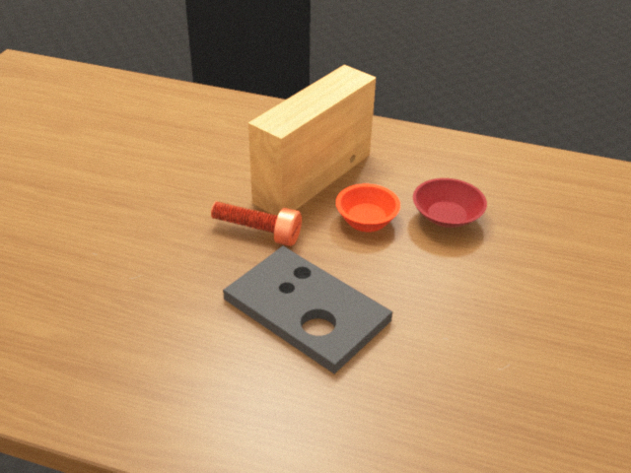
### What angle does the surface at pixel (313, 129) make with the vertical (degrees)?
0 degrees

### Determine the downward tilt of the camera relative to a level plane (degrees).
41 degrees

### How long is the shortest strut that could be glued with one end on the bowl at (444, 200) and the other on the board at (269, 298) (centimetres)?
13 centimetres

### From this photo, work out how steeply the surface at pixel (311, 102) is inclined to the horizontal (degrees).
0 degrees

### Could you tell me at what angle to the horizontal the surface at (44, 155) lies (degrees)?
0 degrees

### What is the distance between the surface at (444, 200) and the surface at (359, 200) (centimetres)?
10 centimetres

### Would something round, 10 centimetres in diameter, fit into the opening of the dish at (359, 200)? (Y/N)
N

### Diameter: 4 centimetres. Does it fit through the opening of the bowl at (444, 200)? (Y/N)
Y

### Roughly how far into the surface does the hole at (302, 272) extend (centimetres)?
1 centimetre

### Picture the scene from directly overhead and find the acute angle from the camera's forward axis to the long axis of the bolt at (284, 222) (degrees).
72 degrees

